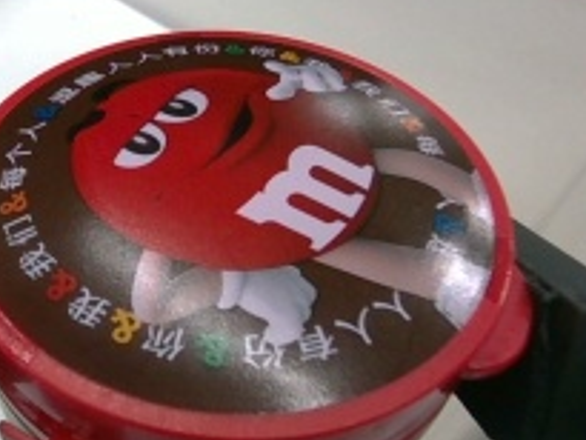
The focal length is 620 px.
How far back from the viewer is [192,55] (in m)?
0.10

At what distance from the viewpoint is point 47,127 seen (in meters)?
0.08

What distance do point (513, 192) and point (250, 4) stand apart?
0.12m

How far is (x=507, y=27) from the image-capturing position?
19.6 centimetres

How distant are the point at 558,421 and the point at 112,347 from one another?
0.05 meters

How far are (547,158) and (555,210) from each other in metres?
0.02

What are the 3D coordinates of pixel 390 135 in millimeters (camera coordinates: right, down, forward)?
(13, -12, 91)

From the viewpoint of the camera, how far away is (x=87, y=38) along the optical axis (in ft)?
0.89

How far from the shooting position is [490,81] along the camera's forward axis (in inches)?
8.15

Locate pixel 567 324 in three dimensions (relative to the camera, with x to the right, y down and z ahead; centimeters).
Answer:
(3.1, 1.2, 7.8)

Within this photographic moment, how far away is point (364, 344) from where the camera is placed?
0.222 ft

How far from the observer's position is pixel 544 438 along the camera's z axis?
0.08 m

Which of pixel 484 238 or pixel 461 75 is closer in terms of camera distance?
pixel 484 238

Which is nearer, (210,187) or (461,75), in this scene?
(210,187)

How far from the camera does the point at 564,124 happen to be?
20.1 cm

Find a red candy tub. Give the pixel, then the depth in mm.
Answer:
(230, 301), 68 mm

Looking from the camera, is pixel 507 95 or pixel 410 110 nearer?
pixel 410 110
